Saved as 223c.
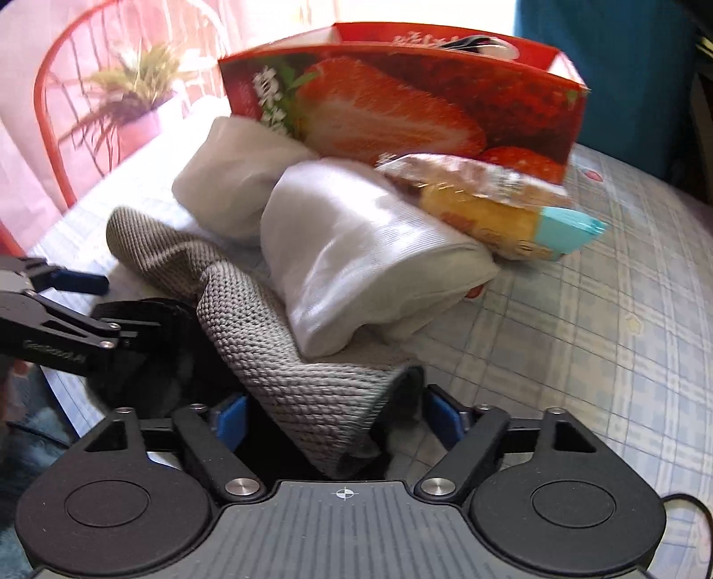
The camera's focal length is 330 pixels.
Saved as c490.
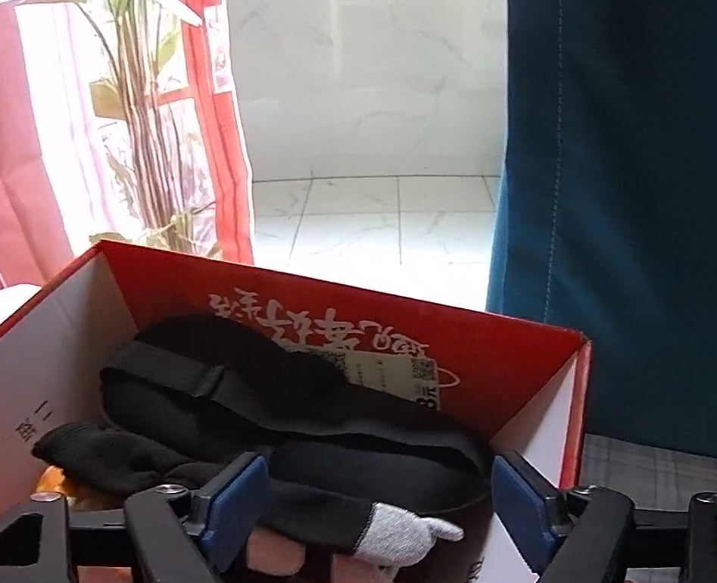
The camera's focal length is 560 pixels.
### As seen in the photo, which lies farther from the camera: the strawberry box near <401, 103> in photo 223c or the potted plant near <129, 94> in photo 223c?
potted plant

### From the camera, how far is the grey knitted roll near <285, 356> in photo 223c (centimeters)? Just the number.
14.7

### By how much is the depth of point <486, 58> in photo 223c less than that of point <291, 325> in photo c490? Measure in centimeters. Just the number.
17.3

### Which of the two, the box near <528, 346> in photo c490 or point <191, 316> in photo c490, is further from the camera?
point <191, 316> in photo c490

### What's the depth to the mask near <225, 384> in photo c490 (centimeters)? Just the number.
28.6

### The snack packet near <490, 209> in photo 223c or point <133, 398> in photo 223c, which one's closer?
snack packet near <490, 209> in photo 223c

